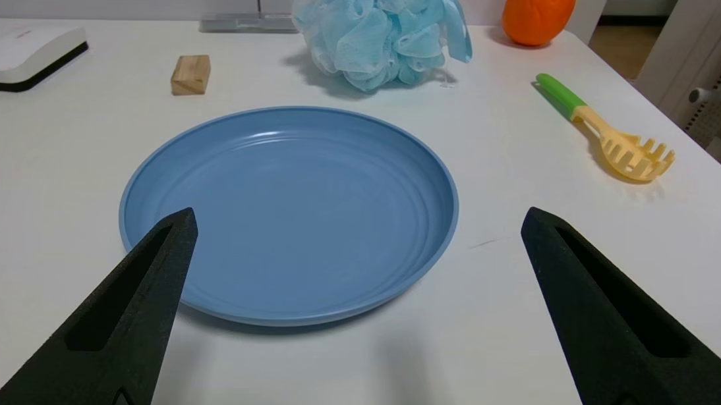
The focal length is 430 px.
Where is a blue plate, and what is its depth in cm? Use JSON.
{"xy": [319, 191], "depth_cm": 29.0}
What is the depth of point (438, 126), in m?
0.369
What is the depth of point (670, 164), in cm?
30.1
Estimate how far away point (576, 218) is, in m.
0.282
